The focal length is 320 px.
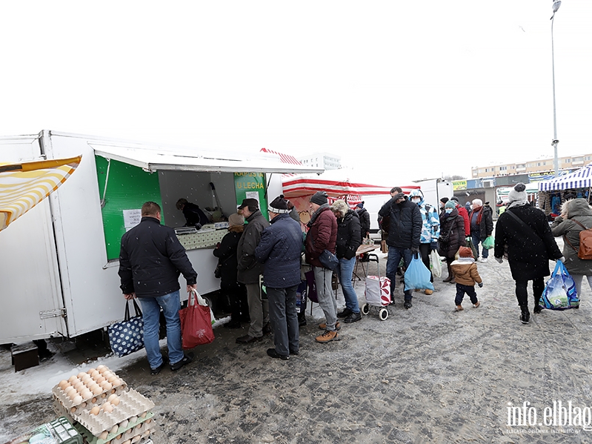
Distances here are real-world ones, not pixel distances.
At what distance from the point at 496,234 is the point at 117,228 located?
5.47 meters

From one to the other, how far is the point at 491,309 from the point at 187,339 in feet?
15.9

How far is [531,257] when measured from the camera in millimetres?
4524

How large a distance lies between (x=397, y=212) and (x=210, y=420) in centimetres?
420

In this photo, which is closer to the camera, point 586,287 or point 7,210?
point 7,210

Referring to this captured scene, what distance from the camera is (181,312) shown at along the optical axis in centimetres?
382

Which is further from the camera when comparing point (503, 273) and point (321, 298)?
point (503, 273)

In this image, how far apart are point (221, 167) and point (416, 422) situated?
3.42 m

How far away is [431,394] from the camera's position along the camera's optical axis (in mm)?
3129

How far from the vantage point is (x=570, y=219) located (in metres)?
4.69

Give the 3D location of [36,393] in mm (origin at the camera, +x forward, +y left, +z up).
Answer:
(3450, 2886, -1903)

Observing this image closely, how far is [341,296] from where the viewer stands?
6.46 m

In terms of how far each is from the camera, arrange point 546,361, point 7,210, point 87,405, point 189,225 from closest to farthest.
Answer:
point 87,405
point 7,210
point 546,361
point 189,225

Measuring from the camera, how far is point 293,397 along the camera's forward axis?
315 cm

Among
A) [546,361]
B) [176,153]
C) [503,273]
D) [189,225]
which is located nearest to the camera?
[546,361]

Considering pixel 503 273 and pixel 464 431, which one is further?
pixel 503 273

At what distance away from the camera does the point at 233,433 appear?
8.86ft

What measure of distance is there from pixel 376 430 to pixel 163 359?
109 inches

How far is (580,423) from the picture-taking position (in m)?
2.69

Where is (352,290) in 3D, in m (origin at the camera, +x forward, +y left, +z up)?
(5.14, -0.91, -1.11)

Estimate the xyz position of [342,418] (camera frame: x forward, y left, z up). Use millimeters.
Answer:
(2836, -415, -1762)

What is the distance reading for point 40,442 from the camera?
1620mm

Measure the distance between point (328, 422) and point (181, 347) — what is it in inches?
78.2
